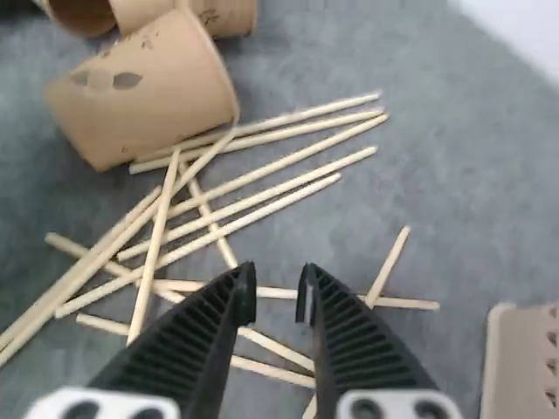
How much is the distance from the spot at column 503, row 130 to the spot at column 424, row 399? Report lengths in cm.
33

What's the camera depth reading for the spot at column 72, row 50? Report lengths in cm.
27

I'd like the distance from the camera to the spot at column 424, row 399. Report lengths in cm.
7

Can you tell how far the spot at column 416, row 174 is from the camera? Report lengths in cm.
30

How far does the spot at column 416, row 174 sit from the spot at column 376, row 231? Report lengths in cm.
6

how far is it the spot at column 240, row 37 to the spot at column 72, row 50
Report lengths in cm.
12

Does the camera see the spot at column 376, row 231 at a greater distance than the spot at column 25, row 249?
Yep

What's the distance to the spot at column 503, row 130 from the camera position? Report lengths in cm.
34

